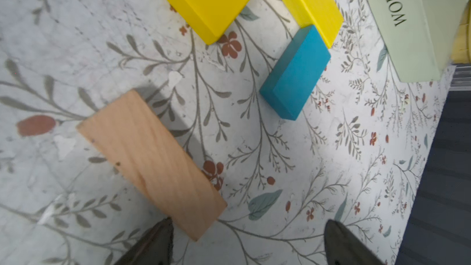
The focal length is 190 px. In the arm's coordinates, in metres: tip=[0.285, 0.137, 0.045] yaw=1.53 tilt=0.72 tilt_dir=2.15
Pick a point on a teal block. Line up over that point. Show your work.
Teal block: pixel (295, 70)
Where the gripper would land: (227, 209)
Error right in the picture ≈ 0.049 m
Error up in the picture ≈ 0.080 m
Picture right, in the arm's axes = (cos(yaw), sin(yaw)) = (cos(1.53), sin(1.53)) = (0.041, 0.999)
Picture up, in the arm's axes = (-sin(yaw), cos(yaw)) = (-0.999, 0.041)
Move = error right × picture right + error up × picture up = 0.049 × (0.041, 0.999) + 0.080 × (-0.999, 0.041) = (-0.078, 0.052) m
Target = tip + move = (0.285, 0.137) + (-0.078, 0.052) = (0.207, 0.189) m
Length of the move = √((-0.078)² + 0.052²) = 0.094 m
Lined up to begin with (within 0.02 m)? 0.094 ≥ 0.02, so no
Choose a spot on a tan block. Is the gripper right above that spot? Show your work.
Tan block: pixel (150, 161)
Where the gripper would land: (227, 209)
Error right in the picture ≈ -0.039 m
Error up in the picture ≈ 0.033 m
Picture right, in the arm's axes = (cos(yaw), sin(yaw)) = (cos(1.53), sin(1.53)) = (0.041, 0.999)
Picture up, in the arm's axes = (-sin(yaw), cos(yaw)) = (-0.999, 0.041)
Move = error right × picture right + error up × picture up = -0.039 × (0.041, 0.999) + 0.033 × (-0.999, 0.041) = (-0.035, -0.038) m
Target = tip + move = (0.285, 0.137) + (-0.035, -0.038) = (0.250, 0.099) m
Length of the move = √((-0.035)² + (-0.038)²) = 0.052 m
Lined up (within 0.02 m)? 0.052 ≥ 0.02, so no
